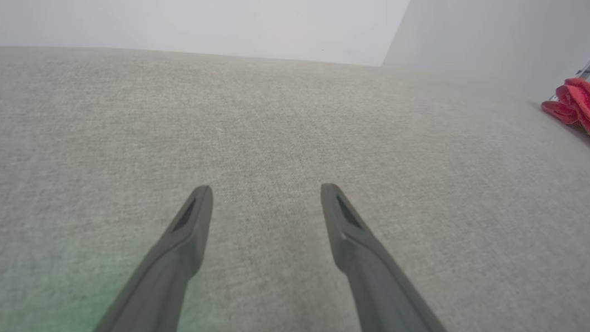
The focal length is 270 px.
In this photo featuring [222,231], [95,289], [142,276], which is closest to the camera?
[142,276]

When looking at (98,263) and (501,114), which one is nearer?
(98,263)

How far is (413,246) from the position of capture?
0.437 ft

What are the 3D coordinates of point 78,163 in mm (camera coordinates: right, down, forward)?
(-103, -1, 119)

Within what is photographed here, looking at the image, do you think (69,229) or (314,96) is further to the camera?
(314,96)

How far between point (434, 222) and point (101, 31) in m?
0.50

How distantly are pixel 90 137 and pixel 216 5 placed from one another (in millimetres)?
388

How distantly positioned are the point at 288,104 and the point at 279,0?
0.36 metres

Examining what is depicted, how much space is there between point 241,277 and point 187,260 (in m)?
0.03

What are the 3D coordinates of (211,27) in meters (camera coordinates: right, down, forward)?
(-0.144, -0.242, 0.447)

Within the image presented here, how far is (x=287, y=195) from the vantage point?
5.31 inches

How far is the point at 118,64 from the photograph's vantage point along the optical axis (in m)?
0.20

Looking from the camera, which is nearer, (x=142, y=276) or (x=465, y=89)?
(x=142, y=276)

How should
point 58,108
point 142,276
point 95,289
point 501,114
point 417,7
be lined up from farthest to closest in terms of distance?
point 417,7
point 501,114
point 58,108
point 95,289
point 142,276

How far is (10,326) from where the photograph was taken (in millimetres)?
72

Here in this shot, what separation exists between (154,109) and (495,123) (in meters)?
0.30

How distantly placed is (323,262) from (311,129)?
3.68 inches

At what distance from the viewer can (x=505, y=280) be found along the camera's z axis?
0.13 m

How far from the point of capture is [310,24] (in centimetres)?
51.3

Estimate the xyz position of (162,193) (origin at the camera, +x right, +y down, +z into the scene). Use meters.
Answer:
(-0.059, 0.012, 0.118)

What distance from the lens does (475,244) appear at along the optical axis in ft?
0.47

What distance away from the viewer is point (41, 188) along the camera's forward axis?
0.346 ft

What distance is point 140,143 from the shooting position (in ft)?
0.45
